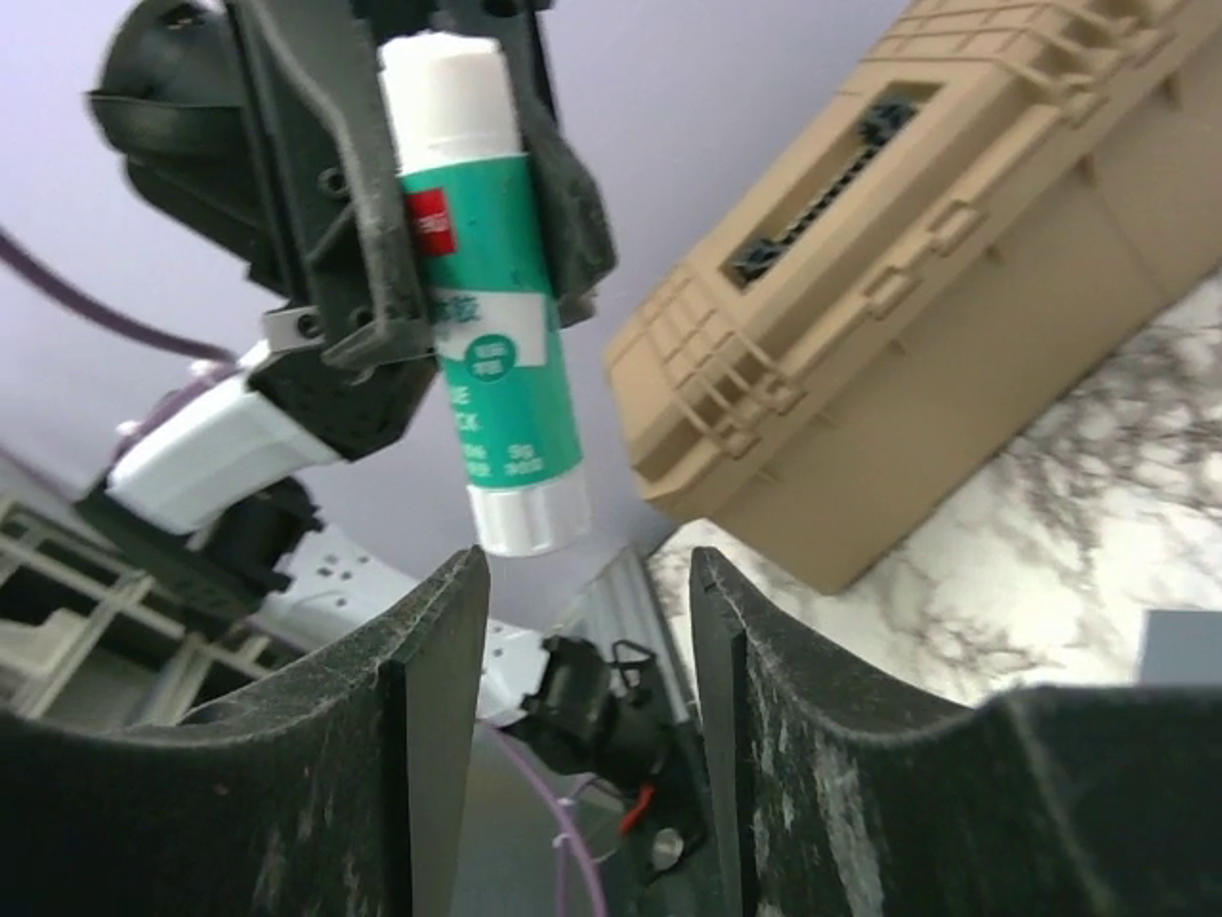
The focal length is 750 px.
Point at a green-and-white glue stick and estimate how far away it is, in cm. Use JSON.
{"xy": [464, 172], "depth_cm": 9.9}
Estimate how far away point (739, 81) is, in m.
0.69
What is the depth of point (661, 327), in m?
0.57
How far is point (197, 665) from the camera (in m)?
2.41
